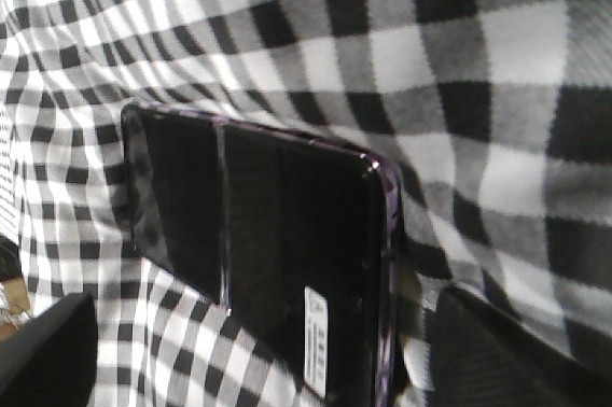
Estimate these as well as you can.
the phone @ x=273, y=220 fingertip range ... 4.3 cm
